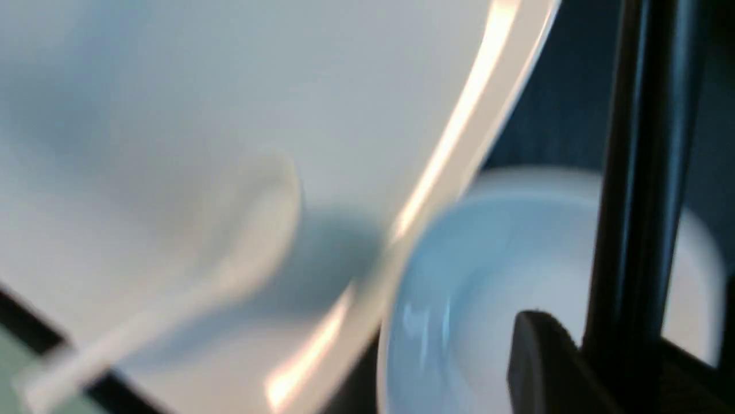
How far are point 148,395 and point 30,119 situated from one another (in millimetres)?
132

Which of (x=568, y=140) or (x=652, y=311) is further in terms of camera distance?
(x=568, y=140)

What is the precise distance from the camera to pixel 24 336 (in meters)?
0.238

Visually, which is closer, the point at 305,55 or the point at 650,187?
the point at 650,187

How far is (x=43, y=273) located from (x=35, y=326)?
0.025m

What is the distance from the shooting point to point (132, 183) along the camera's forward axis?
0.230m

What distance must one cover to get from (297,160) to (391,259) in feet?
0.188

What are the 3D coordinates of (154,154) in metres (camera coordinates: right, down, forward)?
(-0.097, -0.027, 0.228)

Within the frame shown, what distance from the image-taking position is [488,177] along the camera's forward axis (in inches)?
8.38

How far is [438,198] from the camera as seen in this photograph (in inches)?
8.11

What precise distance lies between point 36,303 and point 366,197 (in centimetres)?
15.5

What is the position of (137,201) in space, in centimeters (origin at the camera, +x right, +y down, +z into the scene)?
(-10.6, -0.7, 23.0)

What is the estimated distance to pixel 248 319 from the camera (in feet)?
0.742

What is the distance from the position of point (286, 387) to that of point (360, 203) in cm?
8.3

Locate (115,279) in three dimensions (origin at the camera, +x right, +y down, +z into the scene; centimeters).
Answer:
(-11.5, 2.8, 22.9)

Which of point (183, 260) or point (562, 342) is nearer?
point (562, 342)

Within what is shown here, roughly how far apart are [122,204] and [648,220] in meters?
0.213

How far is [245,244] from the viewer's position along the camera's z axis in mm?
223

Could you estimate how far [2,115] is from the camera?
0.232 meters

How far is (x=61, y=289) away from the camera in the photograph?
232 millimetres

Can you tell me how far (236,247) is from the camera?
222 mm
